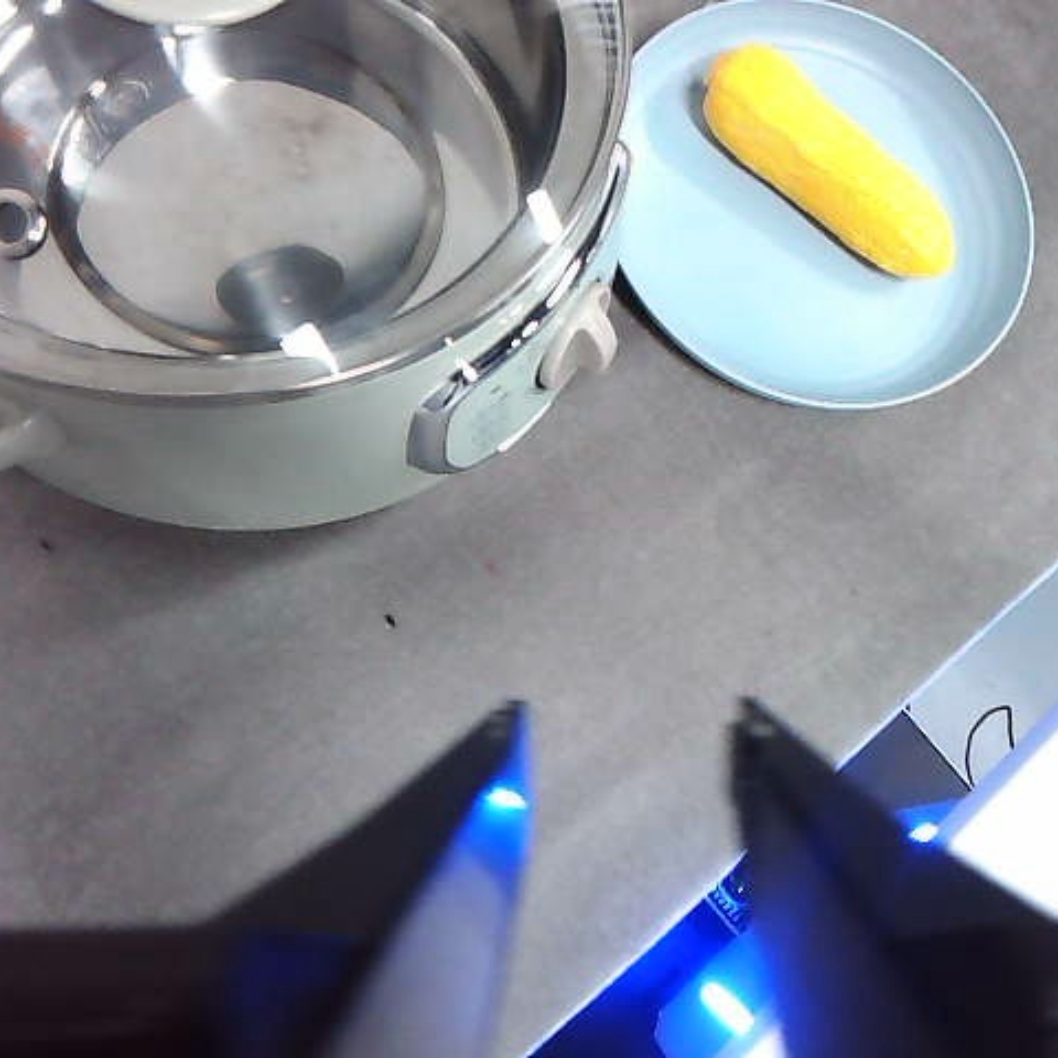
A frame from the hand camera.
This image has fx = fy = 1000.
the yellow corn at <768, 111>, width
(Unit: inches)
1.6 inches
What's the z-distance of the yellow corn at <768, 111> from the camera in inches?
17.1 inches
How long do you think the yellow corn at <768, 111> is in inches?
5.3 inches
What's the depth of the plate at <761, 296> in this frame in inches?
17.2 inches
